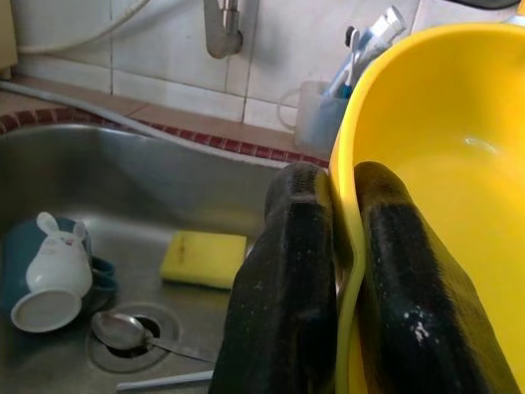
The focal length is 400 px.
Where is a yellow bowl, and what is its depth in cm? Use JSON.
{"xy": [495, 119], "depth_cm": 15.1}
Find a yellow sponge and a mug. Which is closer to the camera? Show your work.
Yellow sponge: pixel (199, 257), depth: about 48.5 cm
Mug: pixel (53, 280), depth: about 37.4 cm
Compare the depths: 37.4 < 48.5
Closer: mug
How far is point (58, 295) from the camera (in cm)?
37.8
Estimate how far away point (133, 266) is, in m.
0.483
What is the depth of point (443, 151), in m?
0.154
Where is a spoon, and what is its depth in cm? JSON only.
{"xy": [121, 331], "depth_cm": 40.4}
